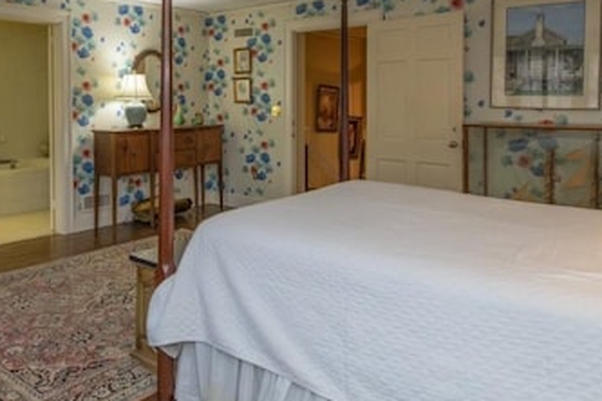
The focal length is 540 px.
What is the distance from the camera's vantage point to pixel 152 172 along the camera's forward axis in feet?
17.2

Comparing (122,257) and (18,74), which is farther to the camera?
(18,74)

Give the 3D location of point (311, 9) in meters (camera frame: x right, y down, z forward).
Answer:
(0.10, -2.00, 5.53)

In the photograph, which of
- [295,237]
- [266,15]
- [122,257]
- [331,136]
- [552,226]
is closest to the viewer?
[295,237]

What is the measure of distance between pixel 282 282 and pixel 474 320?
60 cm

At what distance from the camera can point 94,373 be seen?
8.28 ft

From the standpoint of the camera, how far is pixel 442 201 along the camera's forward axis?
110 inches

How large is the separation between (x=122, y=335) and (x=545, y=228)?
2092mm

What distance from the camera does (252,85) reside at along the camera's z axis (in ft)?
19.9

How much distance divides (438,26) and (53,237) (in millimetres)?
3912

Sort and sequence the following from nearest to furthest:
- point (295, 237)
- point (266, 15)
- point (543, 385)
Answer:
point (543, 385)
point (295, 237)
point (266, 15)

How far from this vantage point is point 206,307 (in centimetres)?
204

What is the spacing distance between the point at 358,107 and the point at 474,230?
18.6ft

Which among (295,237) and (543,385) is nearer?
(543,385)

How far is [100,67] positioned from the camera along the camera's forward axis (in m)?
5.08

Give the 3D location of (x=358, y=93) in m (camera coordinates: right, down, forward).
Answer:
(0.78, -1.53, 7.69)

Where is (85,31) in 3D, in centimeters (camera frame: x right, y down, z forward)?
(-209, -165, 486)

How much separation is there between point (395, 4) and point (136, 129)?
9.03ft

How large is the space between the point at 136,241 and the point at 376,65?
2.71m

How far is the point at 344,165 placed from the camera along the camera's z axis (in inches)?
132

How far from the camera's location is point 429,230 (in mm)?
2163

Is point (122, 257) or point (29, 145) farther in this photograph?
point (29, 145)

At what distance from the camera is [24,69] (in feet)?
20.5
